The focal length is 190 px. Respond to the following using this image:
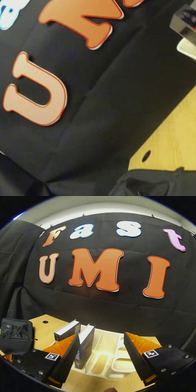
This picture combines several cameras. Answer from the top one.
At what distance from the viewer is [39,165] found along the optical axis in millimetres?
1005

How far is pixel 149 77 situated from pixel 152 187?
47.6 centimetres

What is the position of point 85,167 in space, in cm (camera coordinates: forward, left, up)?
(94.5, 8.1, -40.9)

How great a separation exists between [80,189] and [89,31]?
0.933 metres

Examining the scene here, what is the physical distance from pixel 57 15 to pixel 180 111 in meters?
0.647

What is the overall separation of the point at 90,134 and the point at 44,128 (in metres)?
0.241

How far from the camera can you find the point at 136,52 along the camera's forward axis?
2.231ft

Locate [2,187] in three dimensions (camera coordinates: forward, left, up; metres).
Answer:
(0.880, 0.596, -0.502)

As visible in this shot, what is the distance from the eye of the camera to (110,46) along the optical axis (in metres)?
0.687

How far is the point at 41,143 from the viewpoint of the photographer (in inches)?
37.22

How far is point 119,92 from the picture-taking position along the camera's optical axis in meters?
0.754

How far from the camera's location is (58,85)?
79.4 cm

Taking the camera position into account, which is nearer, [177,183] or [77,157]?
[177,183]

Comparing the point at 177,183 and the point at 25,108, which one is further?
the point at 25,108

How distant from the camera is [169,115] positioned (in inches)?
29.07

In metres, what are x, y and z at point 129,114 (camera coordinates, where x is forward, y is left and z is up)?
(0.782, -0.133, -0.076)

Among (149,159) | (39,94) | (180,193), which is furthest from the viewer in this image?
(39,94)

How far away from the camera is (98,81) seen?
2.474 feet

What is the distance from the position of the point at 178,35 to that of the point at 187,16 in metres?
0.418

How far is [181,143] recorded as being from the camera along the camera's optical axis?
47.8 cm

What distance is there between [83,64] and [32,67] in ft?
0.776

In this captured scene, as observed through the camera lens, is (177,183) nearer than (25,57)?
Yes

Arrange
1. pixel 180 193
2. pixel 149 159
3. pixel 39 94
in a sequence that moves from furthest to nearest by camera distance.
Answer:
pixel 39 94
pixel 149 159
pixel 180 193
